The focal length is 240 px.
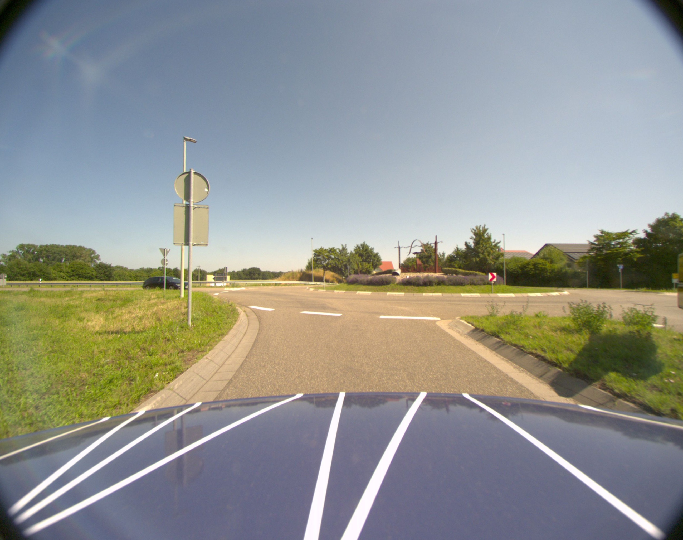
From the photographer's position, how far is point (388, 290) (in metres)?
17.2

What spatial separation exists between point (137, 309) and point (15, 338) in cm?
418

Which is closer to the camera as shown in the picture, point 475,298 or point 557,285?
point 475,298

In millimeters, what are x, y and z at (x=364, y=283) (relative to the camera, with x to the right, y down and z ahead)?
(1791, 867, 20145)

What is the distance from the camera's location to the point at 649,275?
2958 centimetres

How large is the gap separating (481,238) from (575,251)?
1908 centimetres

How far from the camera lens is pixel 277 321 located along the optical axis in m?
7.93

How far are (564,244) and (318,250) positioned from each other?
48633 millimetres

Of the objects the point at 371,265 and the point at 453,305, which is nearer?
the point at 453,305

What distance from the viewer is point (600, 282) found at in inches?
1284

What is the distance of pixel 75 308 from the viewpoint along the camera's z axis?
11628mm

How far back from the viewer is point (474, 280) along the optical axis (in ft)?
56.9

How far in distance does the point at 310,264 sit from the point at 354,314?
5893 centimetres

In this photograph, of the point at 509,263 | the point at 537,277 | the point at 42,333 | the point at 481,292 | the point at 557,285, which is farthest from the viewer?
the point at 509,263

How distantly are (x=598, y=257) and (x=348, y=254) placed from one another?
37.3m

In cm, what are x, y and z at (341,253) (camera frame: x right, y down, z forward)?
(-24, -393, 4859)

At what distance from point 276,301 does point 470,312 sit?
9.24 m

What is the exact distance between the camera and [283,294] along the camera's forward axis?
55.8 feet

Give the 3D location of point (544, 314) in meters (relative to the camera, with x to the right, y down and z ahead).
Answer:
(6.99, 1.46, 8.32)

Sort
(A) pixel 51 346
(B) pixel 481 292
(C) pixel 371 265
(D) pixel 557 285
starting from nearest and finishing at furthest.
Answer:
(A) pixel 51 346, (B) pixel 481 292, (D) pixel 557 285, (C) pixel 371 265

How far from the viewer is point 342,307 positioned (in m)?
10.3

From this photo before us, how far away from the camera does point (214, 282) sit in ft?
105

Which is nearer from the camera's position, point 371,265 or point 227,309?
point 227,309
